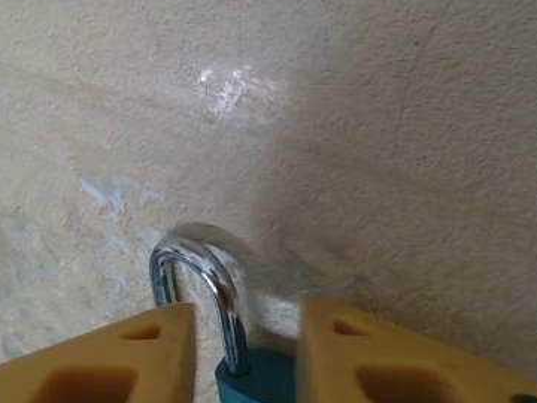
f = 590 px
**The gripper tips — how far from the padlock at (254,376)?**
0.6 inches

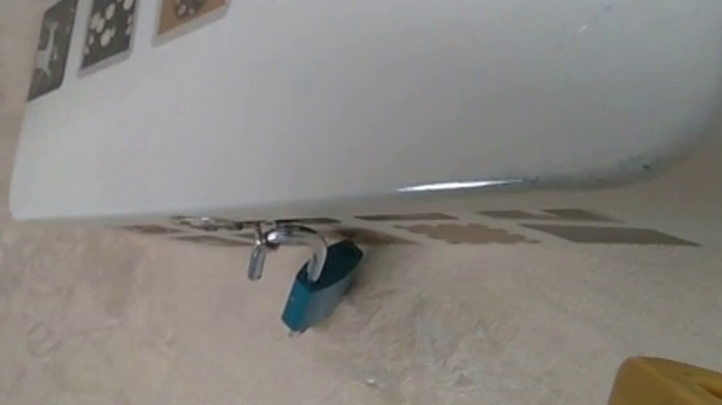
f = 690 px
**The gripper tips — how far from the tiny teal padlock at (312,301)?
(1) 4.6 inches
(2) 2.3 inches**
(1)

